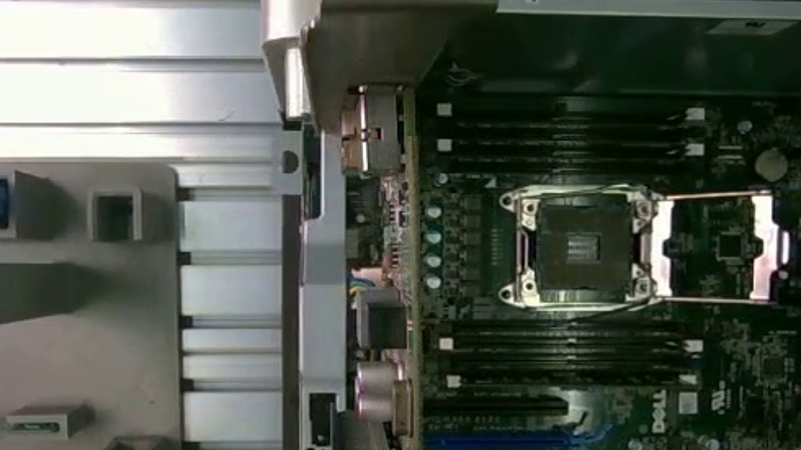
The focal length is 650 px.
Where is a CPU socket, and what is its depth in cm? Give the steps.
Position in the image: (582, 236)
Opposite edges: (516, 246), (650, 248)
Apparent size = √((650 − 516)² + (248 − 246)²) = 134 px
True size ≈ 8.0 cm
Distance from the camera = focal length × true size ÷ apparent size = 650 × 8.0 ÷ 134 = 38.8 cm
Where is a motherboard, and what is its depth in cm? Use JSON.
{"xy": [600, 277], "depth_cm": 38.5}
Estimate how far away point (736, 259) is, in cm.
38.8
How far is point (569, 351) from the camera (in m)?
0.387
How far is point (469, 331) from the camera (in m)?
0.385
